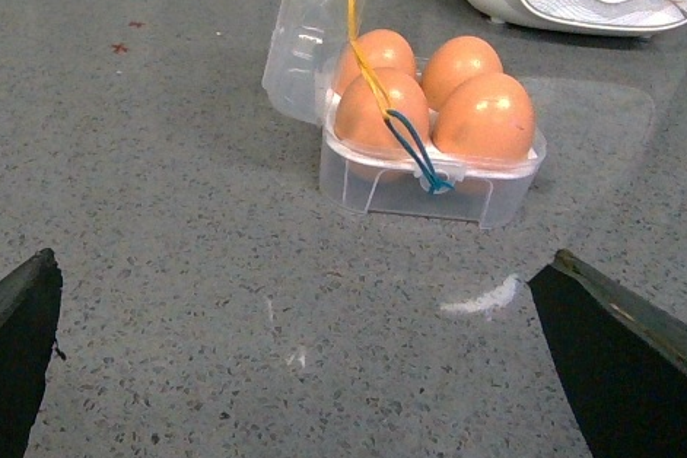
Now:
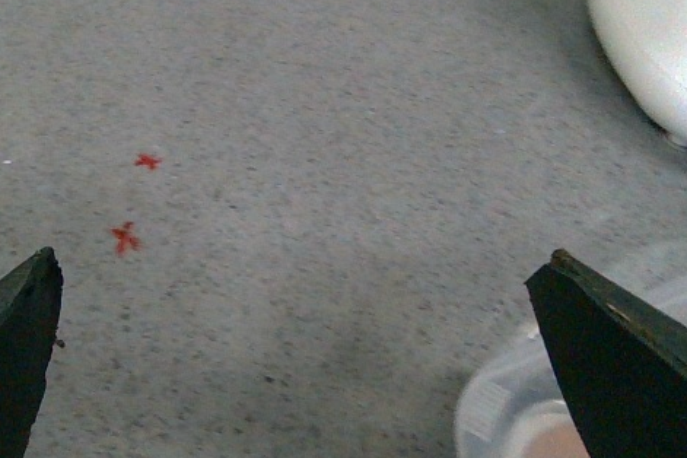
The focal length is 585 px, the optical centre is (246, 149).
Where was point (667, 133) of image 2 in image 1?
[489, 17]
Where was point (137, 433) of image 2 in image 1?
[122, 103]
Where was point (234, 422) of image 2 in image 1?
[178, 102]
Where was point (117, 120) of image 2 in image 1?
[117, 12]
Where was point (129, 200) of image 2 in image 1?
[123, 37]
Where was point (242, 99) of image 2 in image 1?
[200, 6]
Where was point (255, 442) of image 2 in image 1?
[190, 107]
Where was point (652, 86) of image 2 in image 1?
out of view
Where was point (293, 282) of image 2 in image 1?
[222, 63]
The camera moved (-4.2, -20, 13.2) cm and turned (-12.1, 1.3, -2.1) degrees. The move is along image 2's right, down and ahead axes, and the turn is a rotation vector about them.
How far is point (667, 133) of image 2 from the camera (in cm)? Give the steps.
In image 1: (489, 17)
Lens distortion: small
Corrected for the turn = (489, 17) rotated by (12.1, -1.3, 2.1) degrees = (498, -110)
Disparity in y = -110 - 133 = -243 px
Pixels from centre = -110 - 149 = -259 px
Depth = (focal length × move down - pixels from centre × move ahead) / disparity = (585 × (-20) - (-259) × 13.2) / (-243) = (-11700 - (-3418.8)) / (-243) = -8281.2 / (-243) = 34.1 cm
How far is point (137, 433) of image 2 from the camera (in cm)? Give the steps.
In image 1: (122, 103)
Lens distortion: small
Corrected for the turn = (122, 103) rotated by (12.1, -1.3, 2.1) degrees = (107, -31)
Disparity in y = -31 - 433 = -464 px
Pixels from centre = -31 - 149 = -180 px
Depth = (focal length × move down - pixels from centre × move ahead) / disparity = (585 × (-20) - (-180) × 13.2) / (-464) = (-11700 - (-2376)) / (-464) = -9324 / (-464) = 20.1 cm
